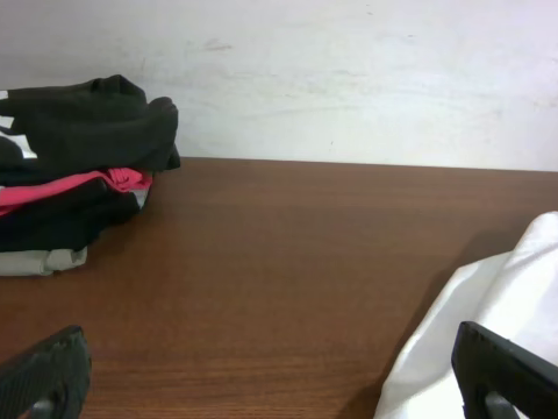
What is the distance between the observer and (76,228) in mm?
355

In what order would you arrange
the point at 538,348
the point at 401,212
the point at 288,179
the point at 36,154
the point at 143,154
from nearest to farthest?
the point at 538,348 < the point at 36,154 < the point at 143,154 < the point at 401,212 < the point at 288,179

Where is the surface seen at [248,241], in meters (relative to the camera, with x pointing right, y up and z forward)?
(-0.035, -0.036, 0.427)

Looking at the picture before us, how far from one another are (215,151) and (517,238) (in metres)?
0.449

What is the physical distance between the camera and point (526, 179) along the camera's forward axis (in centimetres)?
63.5

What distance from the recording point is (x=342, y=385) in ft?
0.904

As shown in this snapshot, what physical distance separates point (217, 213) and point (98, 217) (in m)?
0.144

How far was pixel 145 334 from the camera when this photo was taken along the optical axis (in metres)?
0.303

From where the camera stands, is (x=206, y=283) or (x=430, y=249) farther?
(x=430, y=249)

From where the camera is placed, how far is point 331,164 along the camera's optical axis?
2.066 ft

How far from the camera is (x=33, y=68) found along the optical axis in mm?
540

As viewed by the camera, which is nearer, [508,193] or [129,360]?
[129,360]

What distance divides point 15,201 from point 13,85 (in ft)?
1.050

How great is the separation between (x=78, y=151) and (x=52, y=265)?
0.364 feet

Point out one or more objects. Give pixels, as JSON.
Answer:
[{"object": "white shirt", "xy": [552, 292]}]

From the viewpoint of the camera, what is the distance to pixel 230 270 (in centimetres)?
38.0

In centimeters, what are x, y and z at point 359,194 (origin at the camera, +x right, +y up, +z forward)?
(11.5, 2.1, 54.4)

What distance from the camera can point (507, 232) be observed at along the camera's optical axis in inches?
18.95
